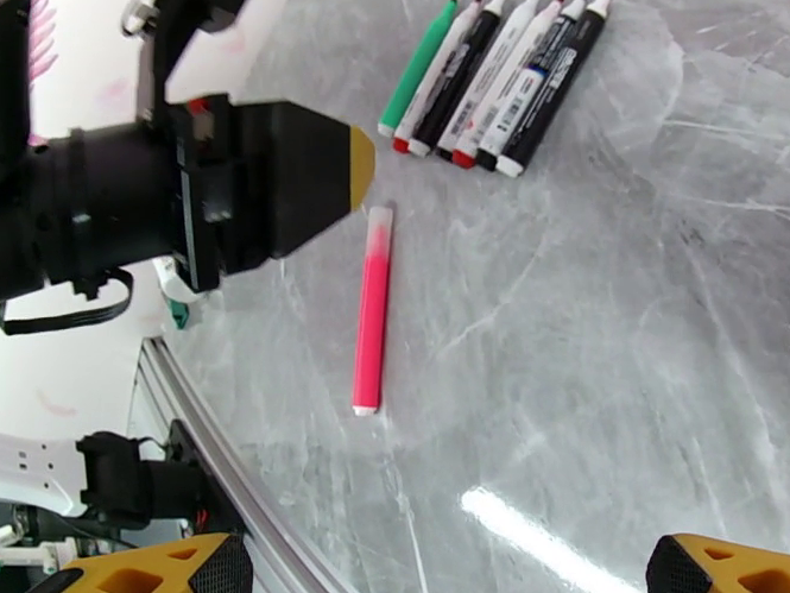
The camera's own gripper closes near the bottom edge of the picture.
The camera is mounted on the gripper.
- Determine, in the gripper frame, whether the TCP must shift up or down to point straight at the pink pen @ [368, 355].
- Down
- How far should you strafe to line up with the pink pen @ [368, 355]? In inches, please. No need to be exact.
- Left by 2 inches
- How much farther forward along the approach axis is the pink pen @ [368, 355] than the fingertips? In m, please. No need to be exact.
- 0.20 meters
